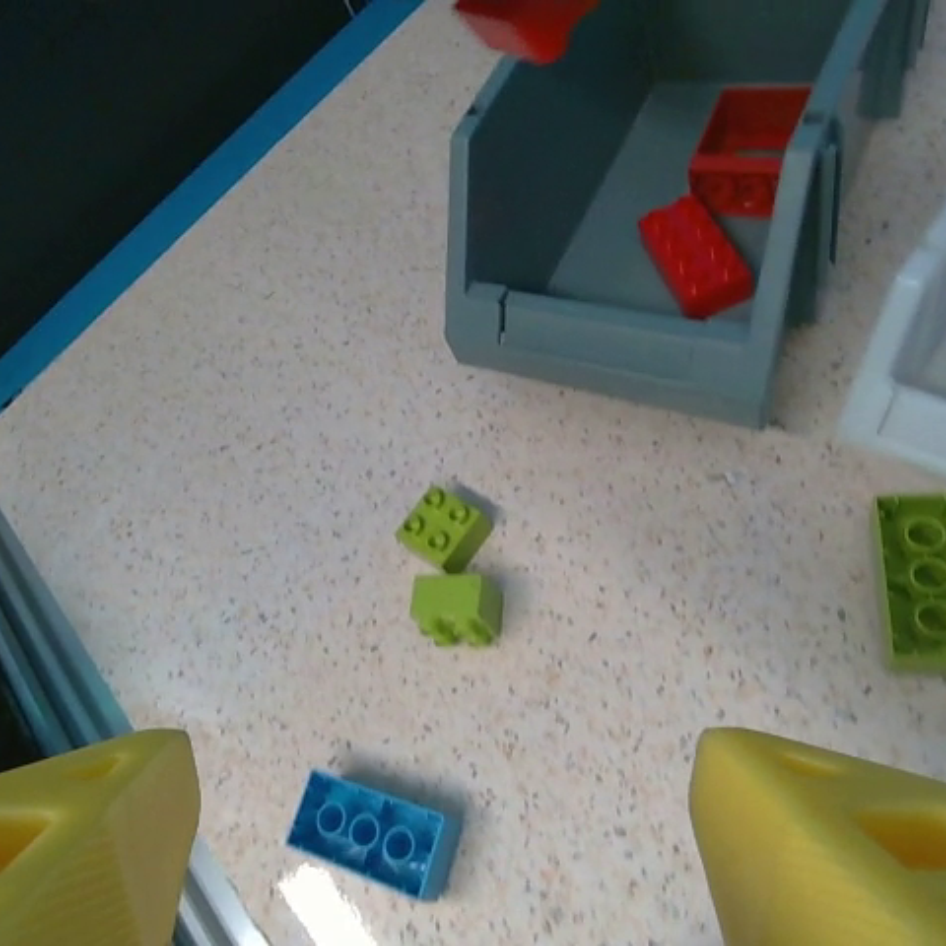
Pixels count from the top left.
In top-left-origin pixel coordinates, is the y of the blue lego near (369, 832) minus the y of the long green lego near (937, 619) positive or negative? positive
From which side should air be blown at the long green lego near (937, 619) to move it toward the photo's middle, left or right? right
To spot the long green lego near (937, 619) near the end of an edge-to-edge sweep of the photo, should the sweep begin at the left or right edge? left
